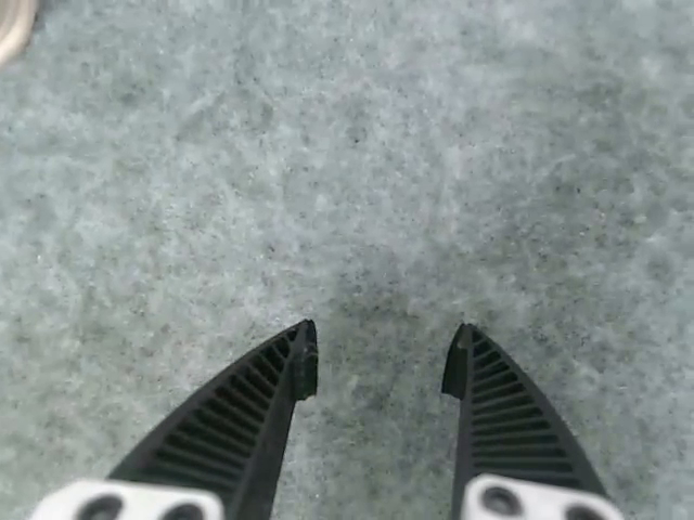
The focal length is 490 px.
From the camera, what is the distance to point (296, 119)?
14.6 cm

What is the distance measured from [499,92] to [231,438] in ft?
0.390

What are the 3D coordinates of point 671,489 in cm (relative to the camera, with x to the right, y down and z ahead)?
(8.8, 6.2, 13.1)

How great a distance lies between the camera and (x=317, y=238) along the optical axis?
142 millimetres

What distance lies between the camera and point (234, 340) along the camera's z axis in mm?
139

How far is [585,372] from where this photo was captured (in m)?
0.135

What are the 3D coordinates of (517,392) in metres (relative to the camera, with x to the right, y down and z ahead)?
(0.035, 0.027, 0.098)

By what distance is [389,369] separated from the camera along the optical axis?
13.7 centimetres

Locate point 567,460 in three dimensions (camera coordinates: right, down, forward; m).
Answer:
(0.037, 0.034, 0.082)

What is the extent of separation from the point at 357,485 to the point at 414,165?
9.1 cm

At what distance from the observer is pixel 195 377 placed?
13.8 centimetres

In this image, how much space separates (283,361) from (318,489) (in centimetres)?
4.5

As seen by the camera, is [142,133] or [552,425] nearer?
[552,425]

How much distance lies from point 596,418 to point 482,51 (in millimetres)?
109

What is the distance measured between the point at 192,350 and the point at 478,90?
11.2cm

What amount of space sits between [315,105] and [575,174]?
0.078 meters

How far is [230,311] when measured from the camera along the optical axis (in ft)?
0.460

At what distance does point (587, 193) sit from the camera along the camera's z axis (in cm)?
14.2

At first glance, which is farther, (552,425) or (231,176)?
(231,176)

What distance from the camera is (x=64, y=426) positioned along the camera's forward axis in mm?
137

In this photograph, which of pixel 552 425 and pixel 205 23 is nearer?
pixel 552 425
